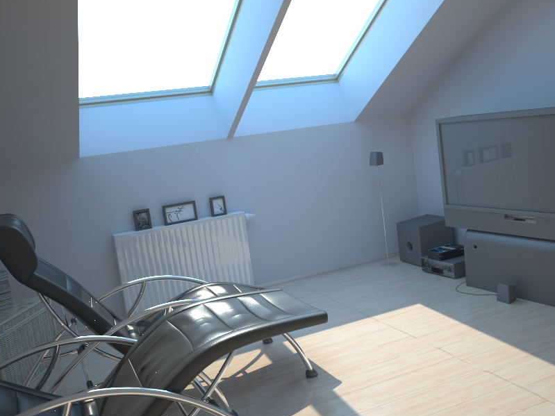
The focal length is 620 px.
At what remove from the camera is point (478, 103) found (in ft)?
18.2

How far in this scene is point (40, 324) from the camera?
15.2ft

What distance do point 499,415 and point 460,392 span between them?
0.32m

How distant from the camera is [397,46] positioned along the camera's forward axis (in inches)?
212

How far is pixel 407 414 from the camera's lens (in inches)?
127

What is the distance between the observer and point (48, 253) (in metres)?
5.33

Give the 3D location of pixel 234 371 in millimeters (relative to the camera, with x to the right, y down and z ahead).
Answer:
(-283, 1083, 4108)

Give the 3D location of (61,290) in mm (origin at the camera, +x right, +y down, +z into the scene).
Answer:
(-1137, 435, 3312)

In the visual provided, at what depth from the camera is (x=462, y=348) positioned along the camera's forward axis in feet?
12.9

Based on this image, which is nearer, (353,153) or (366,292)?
(366,292)

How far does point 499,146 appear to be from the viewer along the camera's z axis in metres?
4.71

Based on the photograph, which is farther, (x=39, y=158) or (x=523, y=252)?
(x=39, y=158)

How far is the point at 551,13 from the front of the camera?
182 inches

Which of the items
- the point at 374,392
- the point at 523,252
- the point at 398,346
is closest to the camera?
the point at 374,392

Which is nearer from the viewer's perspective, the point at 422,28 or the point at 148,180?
the point at 422,28

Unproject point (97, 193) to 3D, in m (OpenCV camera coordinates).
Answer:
(-1.56, -0.13, 5.44)

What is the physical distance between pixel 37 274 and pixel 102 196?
2253 millimetres

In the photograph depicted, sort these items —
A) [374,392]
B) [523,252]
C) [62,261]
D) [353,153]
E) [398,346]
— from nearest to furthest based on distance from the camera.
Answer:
[374,392]
[398,346]
[523,252]
[62,261]
[353,153]

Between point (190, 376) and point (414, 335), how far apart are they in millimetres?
2160

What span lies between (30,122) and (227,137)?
1.80 m

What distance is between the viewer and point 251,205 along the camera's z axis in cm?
598

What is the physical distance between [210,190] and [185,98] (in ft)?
3.03

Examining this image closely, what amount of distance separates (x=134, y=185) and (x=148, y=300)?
103cm
